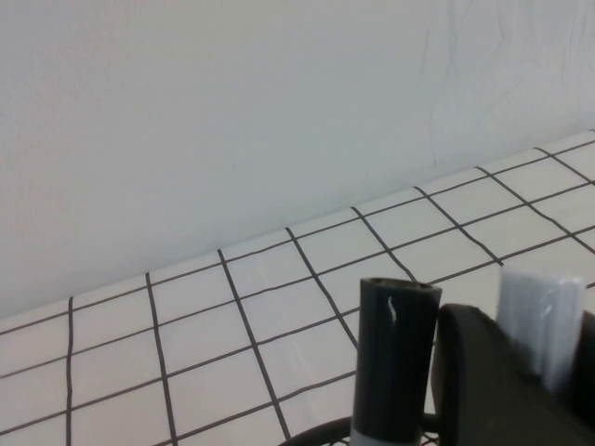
- From this vantage point, how far off is the spot at <207, 274>? Round it.
- Around 15 inches
- distance from camera to the spot at <376, 216>? Round it.
- Around 15 inches
- How far is the spot at <297, 209> from me, looking through this camera? Round it.
- Around 16 inches
- Need depth of the spot at <82, 298> from the camera. Round it.
- Around 15 inches
- What's the as-the-crow-flies distance from the spot at <374, 68> to the spot at <207, 274>? Round it.
- Around 7 inches
- What's the depth of the spot at <374, 68> in this frame? Round it.
- Around 14 inches
- What's the straight distance from the spot at <111, 340> over to the spot at <297, 209>? Round it.
- Around 6 inches
